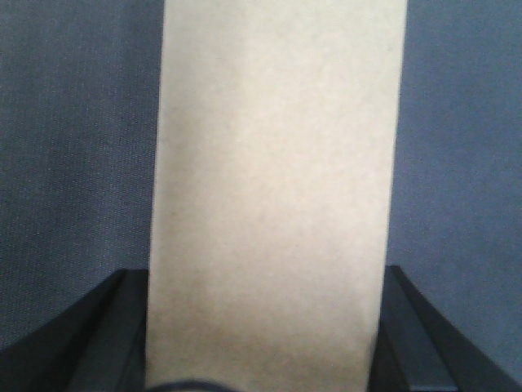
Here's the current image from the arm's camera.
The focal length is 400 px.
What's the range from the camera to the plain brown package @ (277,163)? Approx. 0.083 metres
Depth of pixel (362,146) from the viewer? Approx. 0.084 metres
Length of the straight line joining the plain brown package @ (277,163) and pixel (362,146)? Approx. 0.018 metres
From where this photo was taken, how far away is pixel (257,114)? Approx. 0.084 metres
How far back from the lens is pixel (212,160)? Approx. 0.084 metres
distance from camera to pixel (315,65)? Approx. 0.083 metres
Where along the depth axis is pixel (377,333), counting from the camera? Approx. 0.083 metres
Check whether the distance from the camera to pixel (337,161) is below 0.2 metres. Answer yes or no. Yes
